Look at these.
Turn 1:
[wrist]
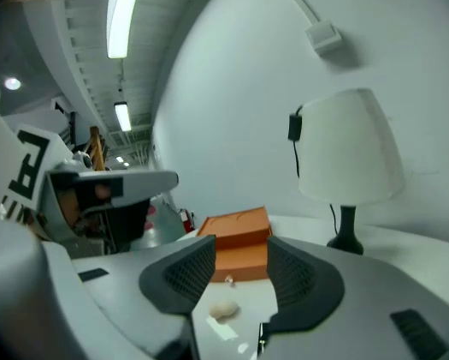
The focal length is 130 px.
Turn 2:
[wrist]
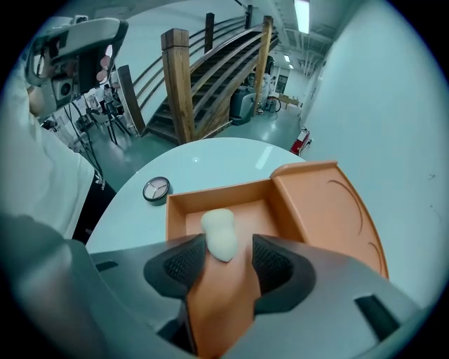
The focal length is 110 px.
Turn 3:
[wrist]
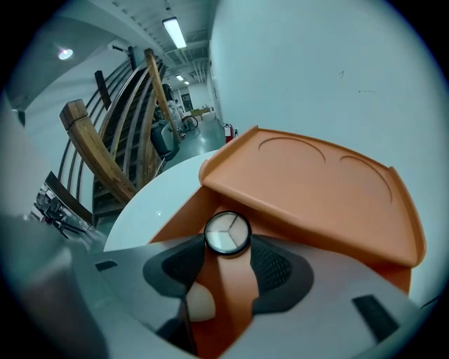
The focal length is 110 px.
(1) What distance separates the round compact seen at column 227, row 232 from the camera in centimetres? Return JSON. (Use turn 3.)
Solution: {"estimate_cm": 10}
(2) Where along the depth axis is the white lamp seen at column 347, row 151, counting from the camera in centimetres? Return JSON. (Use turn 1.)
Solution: {"estimate_cm": 13}
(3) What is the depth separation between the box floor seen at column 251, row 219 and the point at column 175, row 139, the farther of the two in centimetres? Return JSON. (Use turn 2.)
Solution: {"estimate_cm": 133}
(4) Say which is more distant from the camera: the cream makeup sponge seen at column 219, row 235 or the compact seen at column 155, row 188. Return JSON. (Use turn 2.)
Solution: {"estimate": "compact"}
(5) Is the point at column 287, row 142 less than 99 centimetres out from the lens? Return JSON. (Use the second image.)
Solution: {"estimate": false}
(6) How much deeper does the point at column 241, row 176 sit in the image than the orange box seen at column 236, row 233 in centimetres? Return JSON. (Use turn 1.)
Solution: {"estimate_cm": 29}
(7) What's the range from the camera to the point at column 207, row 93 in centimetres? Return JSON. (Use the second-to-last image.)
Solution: {"estimate_cm": 100}
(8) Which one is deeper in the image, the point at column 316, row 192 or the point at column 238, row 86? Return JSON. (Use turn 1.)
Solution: {"estimate": "point at column 238, row 86"}
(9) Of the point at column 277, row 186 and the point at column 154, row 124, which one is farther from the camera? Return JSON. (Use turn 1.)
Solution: {"estimate": "point at column 154, row 124"}
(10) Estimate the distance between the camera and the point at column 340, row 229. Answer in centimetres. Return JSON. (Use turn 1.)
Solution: {"estimate_cm": 24}
